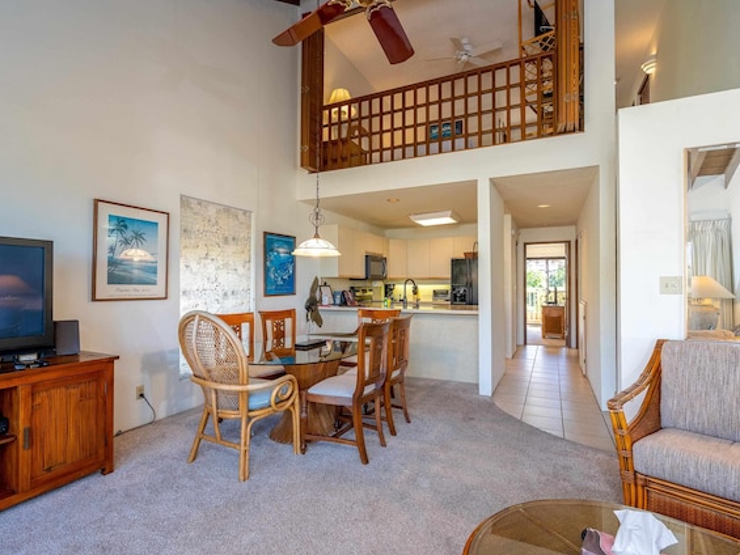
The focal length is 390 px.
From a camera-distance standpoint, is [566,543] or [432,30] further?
[432,30]

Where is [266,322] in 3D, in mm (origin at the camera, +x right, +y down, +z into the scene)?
(-984, 428, 3697)

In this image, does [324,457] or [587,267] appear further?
[587,267]

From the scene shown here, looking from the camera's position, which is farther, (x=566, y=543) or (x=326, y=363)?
(x=326, y=363)

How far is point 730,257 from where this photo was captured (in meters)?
2.46

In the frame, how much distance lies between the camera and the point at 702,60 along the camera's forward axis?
3.69 metres

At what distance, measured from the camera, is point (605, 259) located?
3.78 meters

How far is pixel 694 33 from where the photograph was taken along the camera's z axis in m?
3.85

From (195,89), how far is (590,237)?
4.49 metres

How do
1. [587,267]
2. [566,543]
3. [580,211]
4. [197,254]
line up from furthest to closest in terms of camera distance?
[580,211]
[587,267]
[197,254]
[566,543]

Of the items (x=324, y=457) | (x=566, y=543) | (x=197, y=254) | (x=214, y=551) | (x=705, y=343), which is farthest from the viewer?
(x=197, y=254)

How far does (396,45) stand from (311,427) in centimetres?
308

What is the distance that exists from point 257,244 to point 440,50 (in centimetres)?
427

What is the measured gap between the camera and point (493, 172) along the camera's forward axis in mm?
4129

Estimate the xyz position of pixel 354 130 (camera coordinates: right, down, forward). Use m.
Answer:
(-0.22, -2.03, 5.41)

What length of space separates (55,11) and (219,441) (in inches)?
124

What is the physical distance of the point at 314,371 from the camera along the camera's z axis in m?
2.91

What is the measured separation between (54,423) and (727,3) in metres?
5.54

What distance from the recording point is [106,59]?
9.72 feet

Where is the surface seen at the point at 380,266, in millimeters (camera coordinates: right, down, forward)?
(175, -196, 6891)

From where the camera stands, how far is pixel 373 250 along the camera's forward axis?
22.1 ft

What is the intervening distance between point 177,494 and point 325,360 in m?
1.14

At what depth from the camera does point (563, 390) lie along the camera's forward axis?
4.47 meters
